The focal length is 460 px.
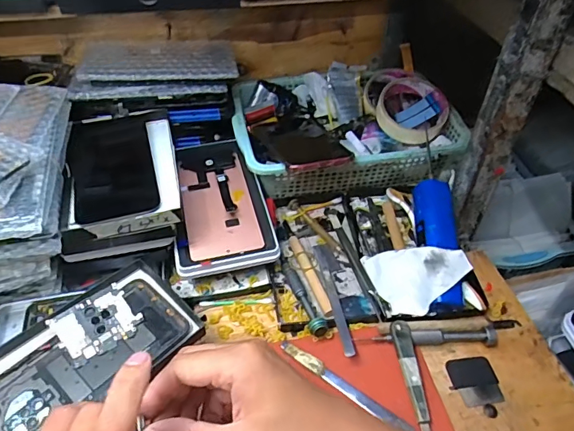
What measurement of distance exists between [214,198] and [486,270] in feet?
0.970

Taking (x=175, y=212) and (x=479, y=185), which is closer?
(x=175, y=212)

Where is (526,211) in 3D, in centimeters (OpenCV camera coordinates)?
(33.6, -0.6, 64.0)

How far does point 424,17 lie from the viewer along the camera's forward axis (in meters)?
0.552

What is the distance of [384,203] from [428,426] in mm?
250

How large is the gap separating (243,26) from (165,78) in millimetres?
123

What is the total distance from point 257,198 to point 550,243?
419 millimetres

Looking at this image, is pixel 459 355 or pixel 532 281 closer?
pixel 459 355

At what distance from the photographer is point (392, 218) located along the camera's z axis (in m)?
0.515

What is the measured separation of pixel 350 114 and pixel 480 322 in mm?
294

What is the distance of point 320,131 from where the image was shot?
0.599 meters

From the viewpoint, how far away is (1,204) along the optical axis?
0.350 meters

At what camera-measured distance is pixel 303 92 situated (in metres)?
0.605

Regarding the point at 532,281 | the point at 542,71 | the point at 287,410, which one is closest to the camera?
the point at 287,410

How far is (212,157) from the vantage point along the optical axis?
527 mm

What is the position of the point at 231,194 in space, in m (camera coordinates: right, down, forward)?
(-0.060, -0.023, 0.489)

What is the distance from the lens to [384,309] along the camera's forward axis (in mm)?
436

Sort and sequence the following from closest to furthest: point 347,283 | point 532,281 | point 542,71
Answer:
point 542,71
point 347,283
point 532,281

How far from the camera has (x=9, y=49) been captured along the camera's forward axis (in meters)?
0.517

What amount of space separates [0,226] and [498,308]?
1.440 feet

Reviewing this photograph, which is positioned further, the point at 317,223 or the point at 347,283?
the point at 317,223

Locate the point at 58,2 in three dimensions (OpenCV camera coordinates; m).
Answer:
(-0.217, -0.203, 0.433)

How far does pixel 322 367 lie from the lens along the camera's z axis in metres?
0.395
